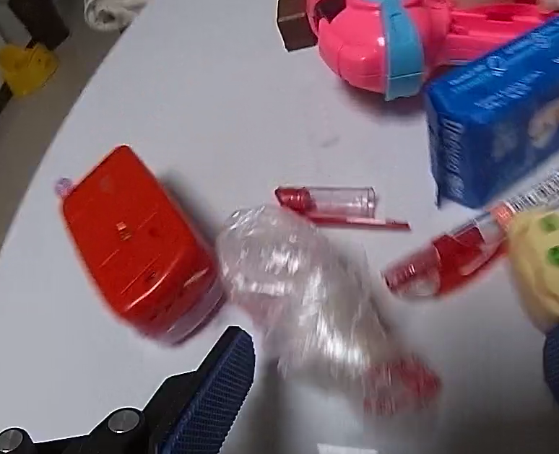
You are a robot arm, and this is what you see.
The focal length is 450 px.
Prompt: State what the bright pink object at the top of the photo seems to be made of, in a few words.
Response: Hard plastic

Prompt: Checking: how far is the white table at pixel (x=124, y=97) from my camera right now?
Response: 247 mm

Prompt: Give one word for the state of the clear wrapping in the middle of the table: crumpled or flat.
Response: Crumpled

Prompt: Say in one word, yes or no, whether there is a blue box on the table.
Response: Yes

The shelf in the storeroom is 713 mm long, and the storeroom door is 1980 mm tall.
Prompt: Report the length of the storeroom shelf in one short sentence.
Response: The storeroom shelf is 713 mm long.

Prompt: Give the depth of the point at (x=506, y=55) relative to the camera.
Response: 116 mm

